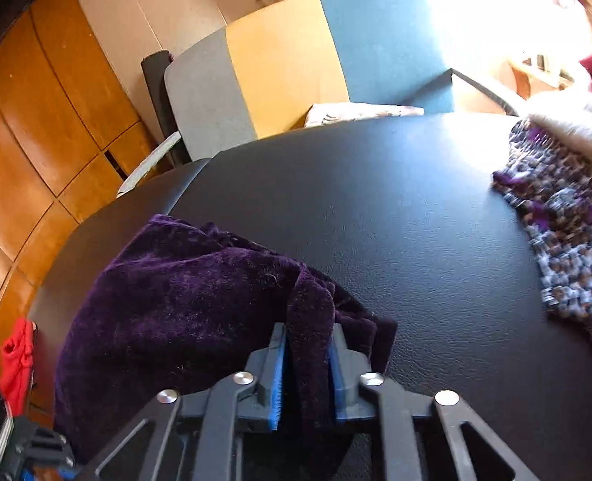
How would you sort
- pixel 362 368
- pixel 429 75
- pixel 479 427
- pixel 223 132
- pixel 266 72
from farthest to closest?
pixel 223 132 → pixel 266 72 → pixel 429 75 → pixel 362 368 → pixel 479 427

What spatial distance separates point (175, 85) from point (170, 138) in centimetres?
26.1

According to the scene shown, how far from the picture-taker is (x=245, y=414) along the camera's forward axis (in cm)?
6.4

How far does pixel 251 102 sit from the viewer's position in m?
0.873

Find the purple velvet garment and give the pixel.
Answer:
(176, 304)

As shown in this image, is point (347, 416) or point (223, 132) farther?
point (223, 132)

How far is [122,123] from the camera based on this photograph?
1111 mm

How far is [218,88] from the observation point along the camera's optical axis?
33.75 inches

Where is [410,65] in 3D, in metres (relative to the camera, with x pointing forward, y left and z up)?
(0.620, -0.368, 0.597)

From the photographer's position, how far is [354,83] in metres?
0.730

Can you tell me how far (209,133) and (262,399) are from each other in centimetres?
113.8

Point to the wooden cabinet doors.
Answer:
[42,133]

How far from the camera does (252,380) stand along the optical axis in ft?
0.252

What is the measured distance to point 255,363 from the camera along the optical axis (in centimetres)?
9.1

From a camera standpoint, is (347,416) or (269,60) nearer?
(347,416)

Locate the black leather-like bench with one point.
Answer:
(388, 206)

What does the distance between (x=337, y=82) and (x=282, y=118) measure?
0.256 m

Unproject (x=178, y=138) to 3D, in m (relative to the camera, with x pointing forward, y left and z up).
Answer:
(1.029, 0.559, 0.493)

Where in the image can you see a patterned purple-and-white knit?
[571,239]

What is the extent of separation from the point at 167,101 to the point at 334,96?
824 mm

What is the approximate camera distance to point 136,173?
2.640 feet

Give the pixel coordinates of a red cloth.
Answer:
[18,357]
